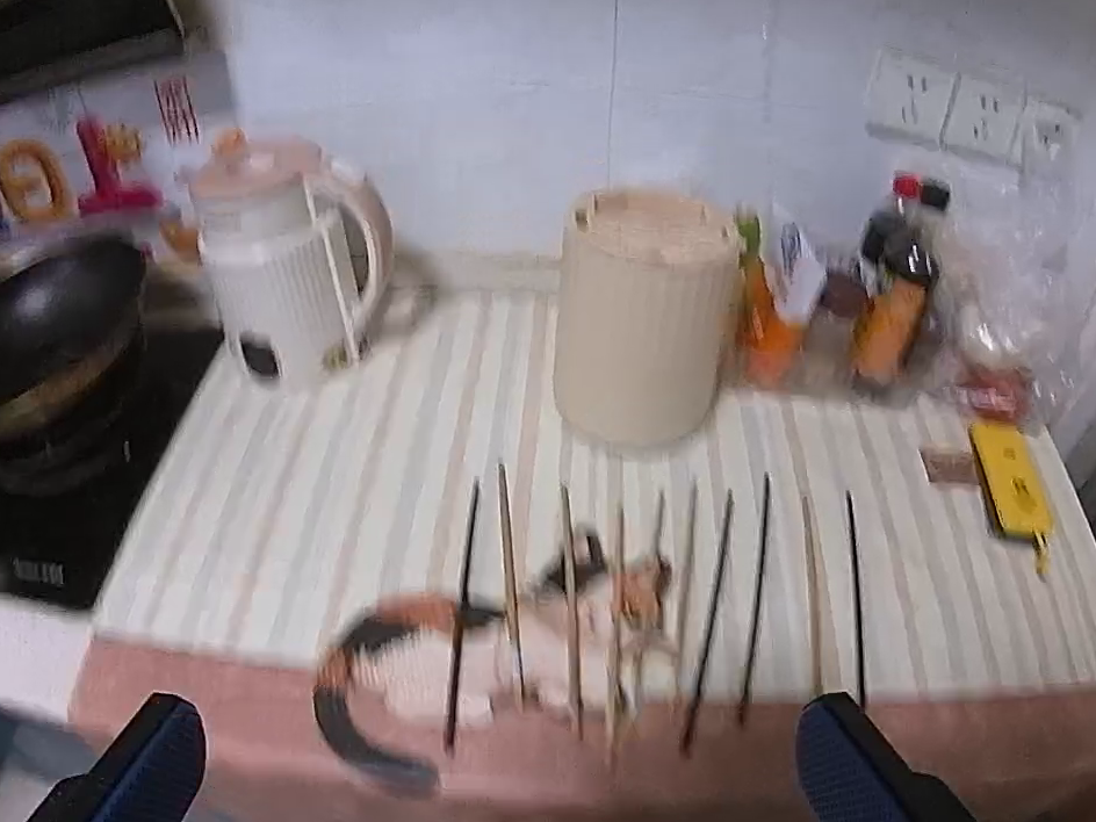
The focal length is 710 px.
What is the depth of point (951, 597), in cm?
50.5
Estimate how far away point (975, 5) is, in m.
0.389
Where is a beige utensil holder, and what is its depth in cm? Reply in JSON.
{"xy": [651, 258], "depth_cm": 47.5}
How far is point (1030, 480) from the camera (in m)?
0.555
